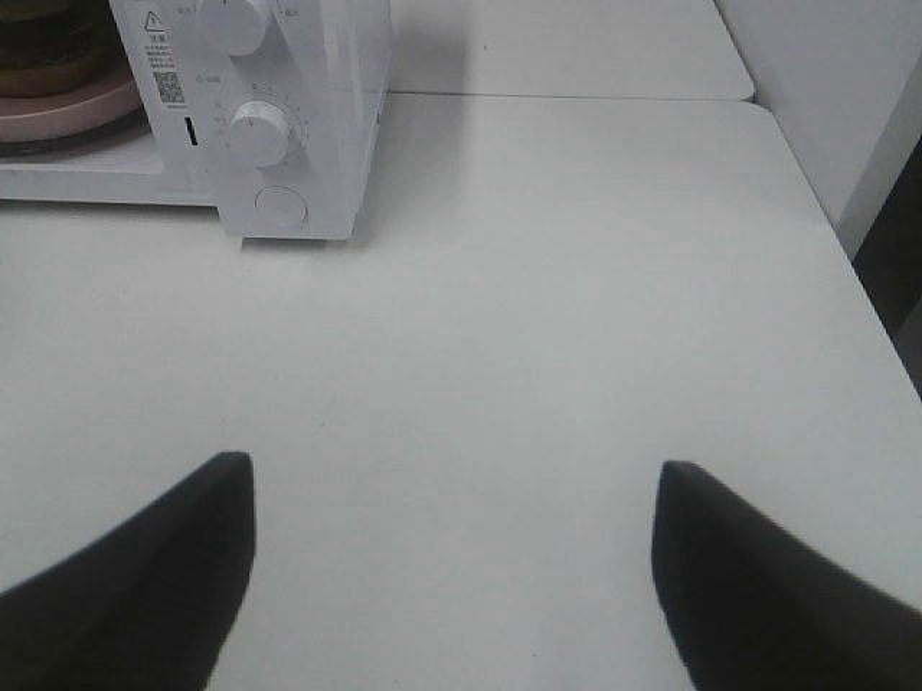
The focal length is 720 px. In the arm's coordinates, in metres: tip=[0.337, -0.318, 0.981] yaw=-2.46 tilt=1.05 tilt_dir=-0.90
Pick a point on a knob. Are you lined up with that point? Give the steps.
Knob: pixel (235, 25)
Where the gripper would land, going straight down: below the picture
Error right in the picture ≈ -0.116 m
Error up in the picture ≈ 0.324 m
Picture right, in the arm's axes = (cos(yaw), sin(yaw)) = (cos(-2.46), sin(-2.46)) = (-0.777, -0.630)
Picture up, in the arm's axes = (-sin(yaw), cos(yaw)) = (0.630, -0.777)
Move = error right * picture right + error up * picture up = -0.116 * (-0.777, -0.630) + 0.324 * (0.630, -0.777) = (0.294, -0.179) m
New position = tip + move = (0.337, -0.318) + (0.294, -0.179) = (0.631, -0.497) m
Distance to move = sqrt(0.294^2 + (-0.179)^2) = 0.344 m
Lined up (within 0.02 m)? 0.344 >= 0.02, so no
